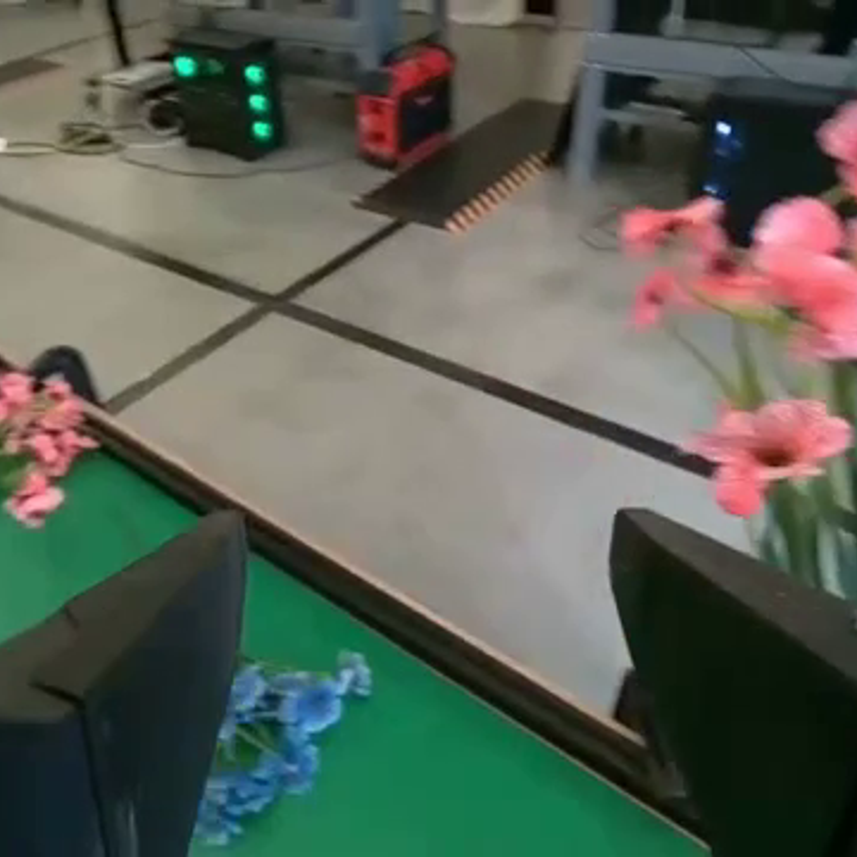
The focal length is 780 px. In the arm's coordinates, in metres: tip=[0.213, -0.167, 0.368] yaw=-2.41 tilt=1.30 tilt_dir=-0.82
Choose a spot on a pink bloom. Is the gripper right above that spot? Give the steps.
Pink bloom: pixel (770, 443)
Where the gripper would land: below the image
Error right in the image ≈ 0.092 m
Error up in the image ≈ 0.075 m
Image right, in the arm's axes = (cos(yaw), sin(yaw)) = (cos(-2.41), sin(-2.41)) = (-0.744, -0.668)
Image up, in the arm's axes = (-sin(yaw), cos(yaw)) = (0.668, -0.744)
Move = error right × image right + error up × image up = 0.092 × (-0.744, -0.668) + 0.075 × (0.668, -0.744) = (-0.018, -0.117) m
Target = tip + move = (0.213, -0.167) + (-0.018, -0.117) = (0.195, -0.284) m
Length of the move = √((-0.018)² + (-0.117)²) = 0.118 m
Lined up (within 0.02 m)? 0.118 ≥ 0.02, so no
